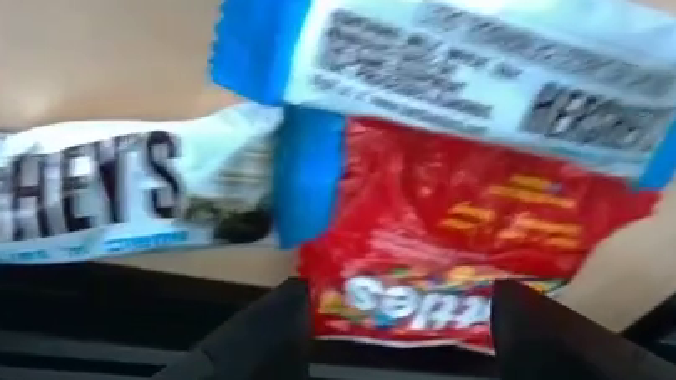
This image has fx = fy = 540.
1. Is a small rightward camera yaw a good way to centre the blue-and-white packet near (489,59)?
Yes
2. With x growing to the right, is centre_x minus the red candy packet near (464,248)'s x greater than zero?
No
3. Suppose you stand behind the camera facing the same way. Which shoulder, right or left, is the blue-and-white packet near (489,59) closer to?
Right
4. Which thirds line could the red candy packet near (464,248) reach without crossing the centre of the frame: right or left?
Right
